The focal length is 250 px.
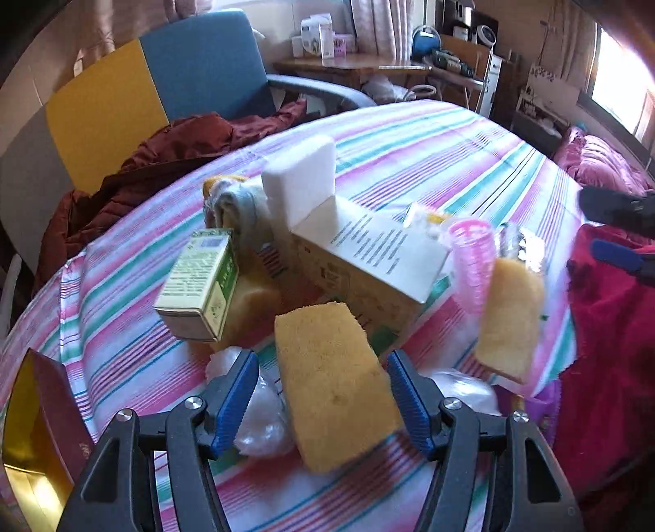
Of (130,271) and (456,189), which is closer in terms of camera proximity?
(130,271)

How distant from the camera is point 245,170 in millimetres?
297

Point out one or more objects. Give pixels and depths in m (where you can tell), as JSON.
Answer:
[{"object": "gold tray", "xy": [25, 442]}, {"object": "white carton", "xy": [369, 258], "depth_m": 0.149}, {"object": "green box", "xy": [201, 282], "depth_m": 0.125}, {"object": "yellow sponge", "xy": [332, 385], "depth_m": 0.107}, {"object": "chair", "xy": [164, 82]}, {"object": "white block", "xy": [301, 180], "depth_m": 0.145}]

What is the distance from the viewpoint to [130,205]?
330 mm

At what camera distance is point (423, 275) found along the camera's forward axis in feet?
0.460

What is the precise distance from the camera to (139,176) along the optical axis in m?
0.327

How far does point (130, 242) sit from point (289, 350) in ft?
0.885

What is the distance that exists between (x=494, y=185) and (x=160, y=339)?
430 mm

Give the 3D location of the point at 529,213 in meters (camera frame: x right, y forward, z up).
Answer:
(0.279, 0.242, 0.098)

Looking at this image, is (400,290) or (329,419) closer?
(329,419)

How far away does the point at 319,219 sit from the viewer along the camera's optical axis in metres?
0.168

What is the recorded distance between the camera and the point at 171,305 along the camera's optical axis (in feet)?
0.375

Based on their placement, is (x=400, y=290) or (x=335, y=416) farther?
(x=400, y=290)

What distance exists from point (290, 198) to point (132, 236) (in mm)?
243

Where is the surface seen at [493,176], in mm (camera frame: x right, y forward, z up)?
(252, 283, 162)

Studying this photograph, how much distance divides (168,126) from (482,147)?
2.004ft

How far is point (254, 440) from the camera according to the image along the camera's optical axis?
113 millimetres

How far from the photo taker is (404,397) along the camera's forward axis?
8.9 centimetres
